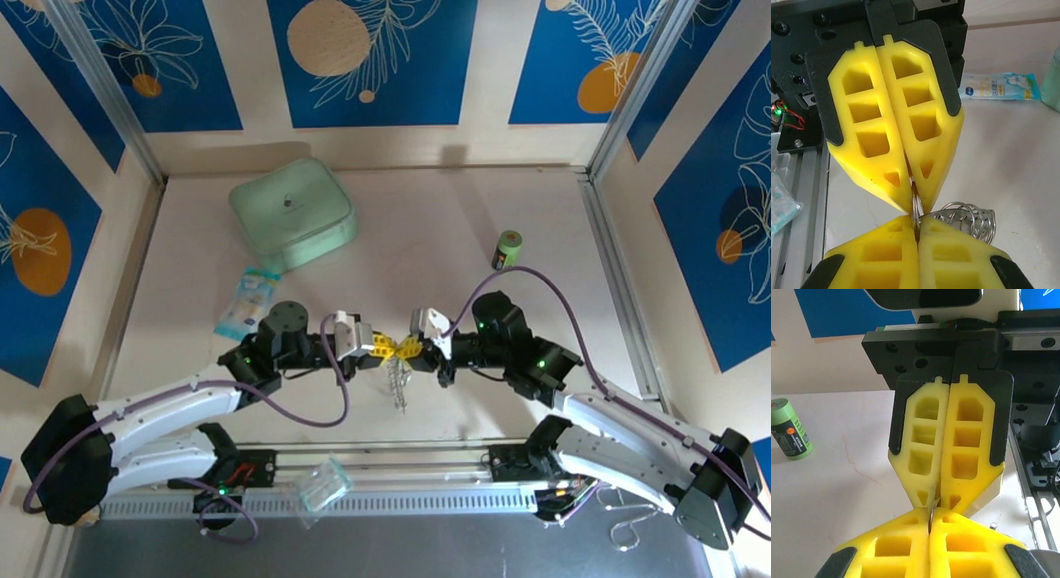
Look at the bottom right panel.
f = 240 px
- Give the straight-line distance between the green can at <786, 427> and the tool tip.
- It's 39.4 centimeters.
